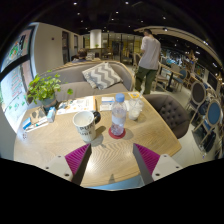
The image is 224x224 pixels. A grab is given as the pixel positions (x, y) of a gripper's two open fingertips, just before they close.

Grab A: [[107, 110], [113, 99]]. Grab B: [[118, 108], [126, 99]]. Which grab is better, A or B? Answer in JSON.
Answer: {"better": "B", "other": "slips"}

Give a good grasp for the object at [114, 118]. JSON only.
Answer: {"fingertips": [[110, 105], [129, 101]]}

